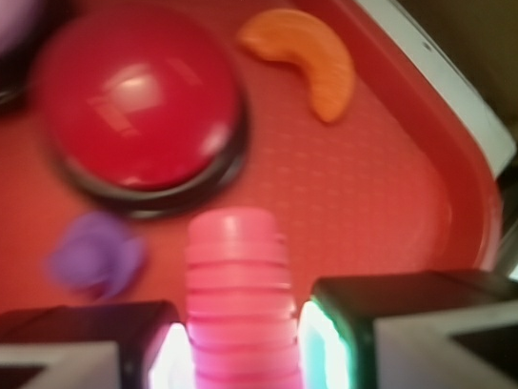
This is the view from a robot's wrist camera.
Question: Turning the camera which way, left or right, would succeed in moving the duck toward the centre of the frame?
Answer: left

Question: If the items were listed from top to bottom as they appear in the image, would the red button at x=138, y=96 come before the duck?
Answer: yes

Question: For the shortest reach from an image edge to the duck, should the arm enter from the left or right edge?
Answer: left

Question: If the image is covered over from the bottom upward, is the red button at x=138, y=96 hidden before the duck?
Answer: no

